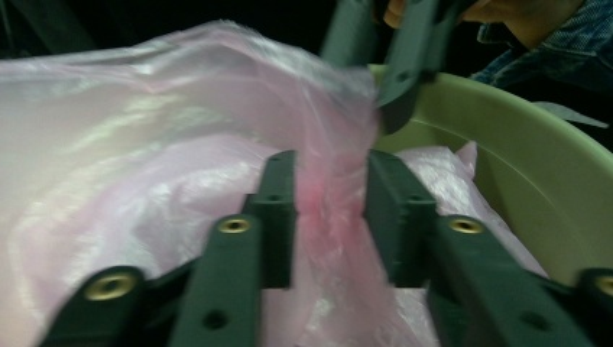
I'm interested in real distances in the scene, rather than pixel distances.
Q: What distance separates the point at column 116, row 143 from the point at column 120, row 153?
A: I get 5 millimeters.
Q: Compute the depth of the point at column 422, row 142 in camera coordinates.
A: I'd say 198 millimeters.
Q: Roughly how far is the point at column 104, row 297 from the point at column 246, row 265 in the actual scene?
A: Estimated: 25 millimeters.
Q: Is the point at column 246, row 265 farther from the camera than the point at column 120, row 153, or is it the other way around?
A: The point at column 120, row 153.
Q: Tell me the distance from the viewpoint to the point at column 104, row 297.
A: 54 millimeters or so.
Q: Distance of the point at column 232, row 81 relative to the point at column 422, row 142?
A: Close to 122 millimeters.
